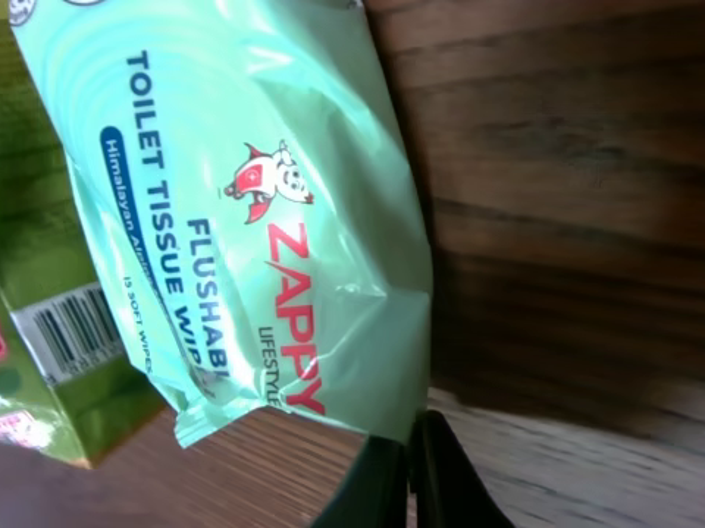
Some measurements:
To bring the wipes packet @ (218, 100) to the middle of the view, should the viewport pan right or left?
Left
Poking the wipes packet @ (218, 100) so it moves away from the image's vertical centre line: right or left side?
Right
